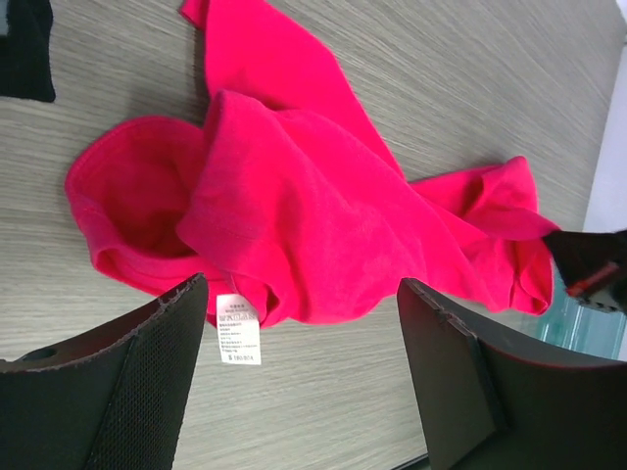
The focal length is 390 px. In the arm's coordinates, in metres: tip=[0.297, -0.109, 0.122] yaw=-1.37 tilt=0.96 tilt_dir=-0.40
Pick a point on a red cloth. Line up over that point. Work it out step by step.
Red cloth: pixel (284, 200)
Where the gripper would land: (249, 266)
Offset right in the image ≈ 0.015 m
Offset up in the image ≈ 0.031 m
Image right, in the arm's axes = (cos(yaw), sin(yaw)) = (cos(-1.37), sin(-1.37)) = (0.199, -0.980)
Image up, in the arm's axes = (-sin(yaw), cos(yaw)) = (0.980, 0.199)
Move = offset right * image right + offset up * image up = 0.015 * (0.199, -0.980) + 0.031 * (0.980, 0.199) = (0.033, -0.009) m
New position = tip + move = (0.297, -0.109) + (0.033, -0.009) = (0.330, -0.118) m
Length of the move = sqrt(0.033^2 + (-0.009)^2) = 0.034 m
Lined up to begin with (within 0.02 m)? 0.034 >= 0.02, so no
